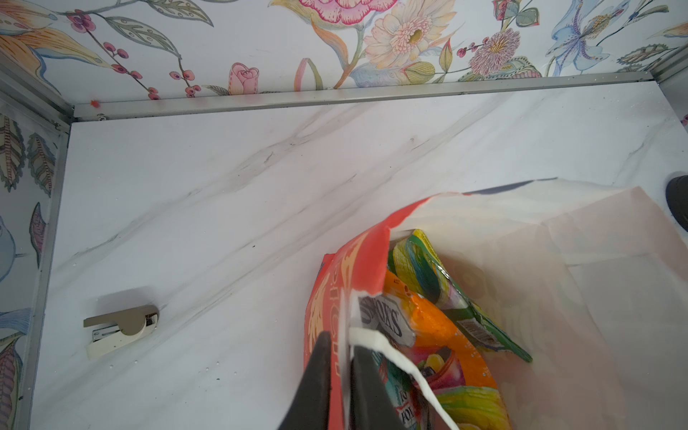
**To get the green packet located at (x=414, y=263) sliding toward the small beige stapler located at (x=134, y=321), which side of it do I hit, right or left, camera view?**
right

**To push the small beige stapler located at (x=134, y=321) aside, should the gripper travel along the left or right part of the frame?**
left

